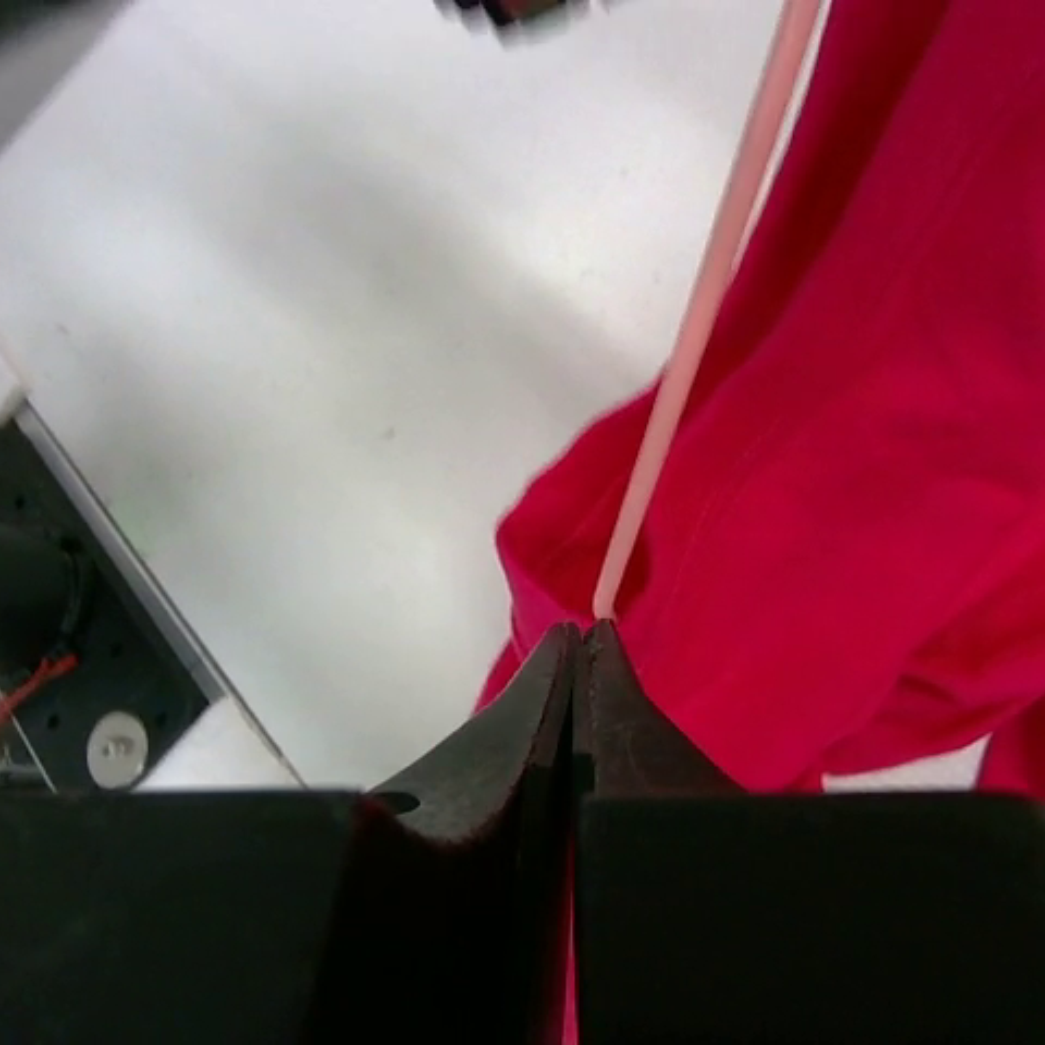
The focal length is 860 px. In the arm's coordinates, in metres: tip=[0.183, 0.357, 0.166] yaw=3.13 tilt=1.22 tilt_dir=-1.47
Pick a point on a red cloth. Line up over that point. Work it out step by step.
Red cloth: pixel (985, 488)
Where the gripper would land: (690, 699)
Offset right in the picture ≈ 0.076 m
Offset up in the picture ≈ 0.046 m
Picture right, in the arm's axes = (cos(yaw), sin(yaw)) = (cos(3.13), sin(3.13)) = (-1.000, 0.012)
Picture up, in the arm's axes = (-sin(yaw), cos(yaw)) = (-0.012, -1.000)
Move = offset right * picture right + offset up * picture up = 0.076 * (-1.000, 0.012) + 0.046 * (-0.012, -1.000) = (-0.077, -0.045) m
Goal = tip + move = (0.183, 0.357) + (-0.077, -0.045) = (0.106, 0.312) m
Distance to move = sqrt((-0.077)^2 + (-0.045)^2) = 0.089 m
Already lined up (within 0.02 m)? 0.089 >= 0.02, so no
